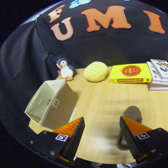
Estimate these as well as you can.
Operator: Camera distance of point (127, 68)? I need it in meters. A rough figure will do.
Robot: 0.46m
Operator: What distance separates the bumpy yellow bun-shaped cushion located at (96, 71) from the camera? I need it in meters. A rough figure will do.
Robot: 0.47m
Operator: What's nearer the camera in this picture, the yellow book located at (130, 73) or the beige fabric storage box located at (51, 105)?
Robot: the beige fabric storage box
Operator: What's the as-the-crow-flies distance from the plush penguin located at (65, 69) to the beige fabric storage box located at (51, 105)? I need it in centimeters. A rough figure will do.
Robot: 41cm
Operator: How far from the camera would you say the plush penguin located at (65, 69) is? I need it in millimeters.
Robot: 632mm
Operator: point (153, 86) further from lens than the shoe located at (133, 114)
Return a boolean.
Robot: true
